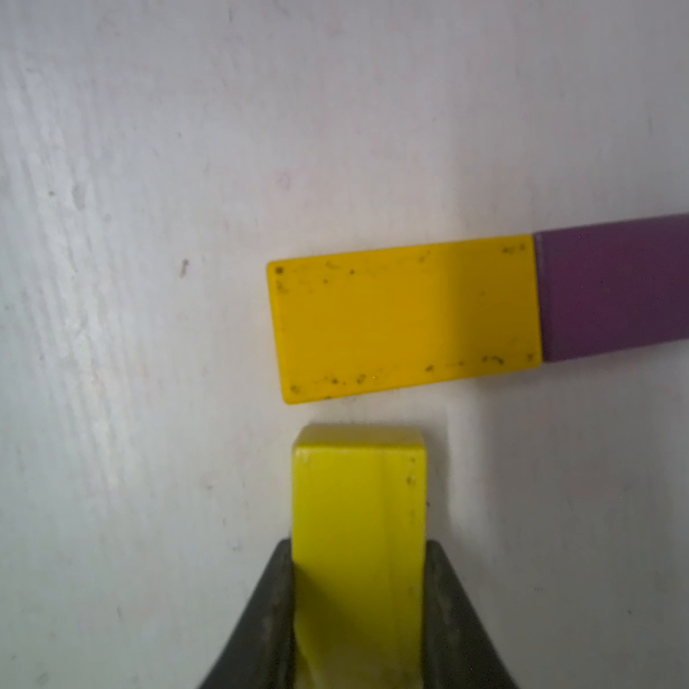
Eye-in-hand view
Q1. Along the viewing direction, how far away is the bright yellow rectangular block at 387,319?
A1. 3.3 inches

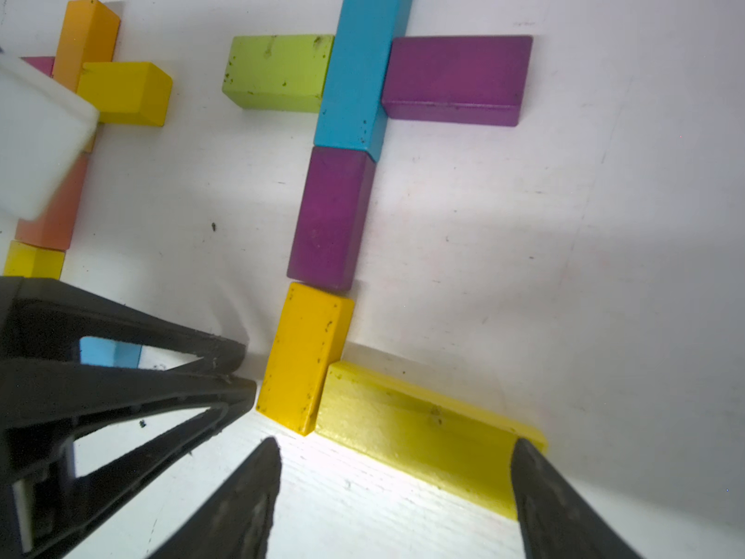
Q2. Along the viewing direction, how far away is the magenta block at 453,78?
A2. 5.1 inches

